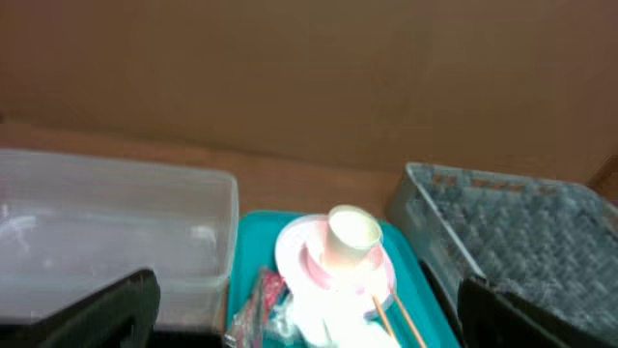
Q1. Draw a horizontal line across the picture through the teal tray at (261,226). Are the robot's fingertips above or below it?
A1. Below.

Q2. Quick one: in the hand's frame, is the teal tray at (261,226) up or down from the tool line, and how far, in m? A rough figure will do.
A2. Down by 0.24 metres.

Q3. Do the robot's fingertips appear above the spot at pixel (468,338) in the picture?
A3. Yes.

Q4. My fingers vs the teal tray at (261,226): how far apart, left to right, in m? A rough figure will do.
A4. Left by 0.08 metres.

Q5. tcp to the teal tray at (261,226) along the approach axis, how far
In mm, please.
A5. 366 millimetres.

